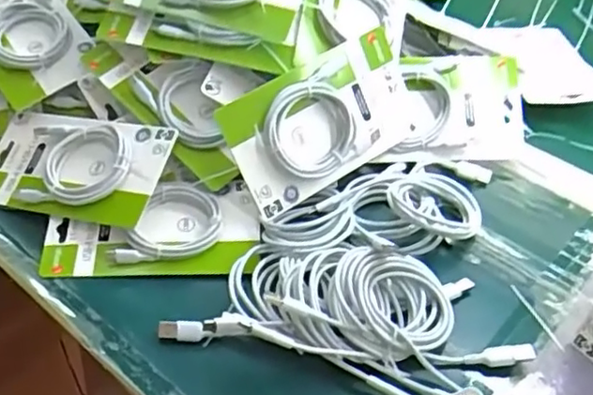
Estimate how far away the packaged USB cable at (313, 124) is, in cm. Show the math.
Edge pixels: (238, 167), (403, 81)
Physical size ≈ 16.1 cm
Size in pixels = sqrt((403 - 238)^2 + (167 - 81)^2) = 186 px
Focal length ≈ 640 px
Depth = focal length * physical size / size in pixels = 640 * 16.1 / 186 = 55.4 cm
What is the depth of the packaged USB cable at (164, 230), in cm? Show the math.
Edge pixels: (44, 233), (259, 228)
Physical size ≈ 17.9 cm
Size in pixels = sqrt((259 - 44)^2 + (233 - 228)^2) = 215 px
Depth = focal length * physical size / size in pixels = 640 * 17.9 / 215 = 53.3 cm
